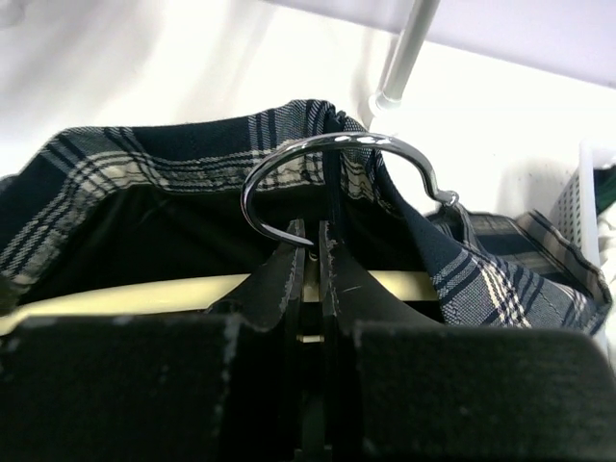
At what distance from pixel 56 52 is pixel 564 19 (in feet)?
1.996

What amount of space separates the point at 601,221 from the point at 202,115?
397 millimetres

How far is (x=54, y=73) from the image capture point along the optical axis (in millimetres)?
429

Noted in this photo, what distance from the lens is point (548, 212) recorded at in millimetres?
404

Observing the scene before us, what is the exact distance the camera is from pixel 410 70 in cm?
38.8

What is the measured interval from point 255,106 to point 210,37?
13.3 cm

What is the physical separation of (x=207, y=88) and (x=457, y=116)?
0.291 metres

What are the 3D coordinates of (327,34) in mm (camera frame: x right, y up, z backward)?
(20, 252, -514)

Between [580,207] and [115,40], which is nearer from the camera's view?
[580,207]

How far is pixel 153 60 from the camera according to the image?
1.483ft

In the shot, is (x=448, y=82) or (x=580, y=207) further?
(x=448, y=82)

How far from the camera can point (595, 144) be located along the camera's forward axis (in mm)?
366

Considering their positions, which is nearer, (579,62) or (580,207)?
(580,207)

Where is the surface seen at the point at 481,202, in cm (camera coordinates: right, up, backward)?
(17.4, 2.3, -39.9)

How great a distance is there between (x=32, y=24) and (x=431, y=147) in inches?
19.33

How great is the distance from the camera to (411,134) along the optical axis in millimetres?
434

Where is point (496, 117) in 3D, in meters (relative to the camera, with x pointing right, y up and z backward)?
(0.220, 0.129, -0.467)

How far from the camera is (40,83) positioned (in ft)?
1.377

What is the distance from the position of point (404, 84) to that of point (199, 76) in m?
0.229

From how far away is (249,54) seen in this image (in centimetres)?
47.4

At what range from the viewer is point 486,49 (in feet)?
1.760
